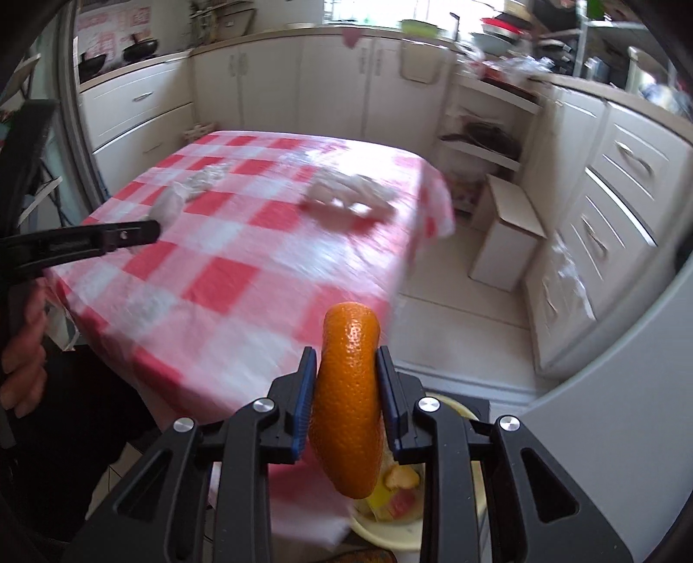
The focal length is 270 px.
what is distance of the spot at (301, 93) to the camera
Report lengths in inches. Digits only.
43.0

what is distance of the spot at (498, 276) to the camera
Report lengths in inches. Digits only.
31.9

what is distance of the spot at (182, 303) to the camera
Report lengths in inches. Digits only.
7.6

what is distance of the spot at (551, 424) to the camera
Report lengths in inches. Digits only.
11.7

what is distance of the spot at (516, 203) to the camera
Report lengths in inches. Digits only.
29.7

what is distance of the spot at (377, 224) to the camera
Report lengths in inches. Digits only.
11.1

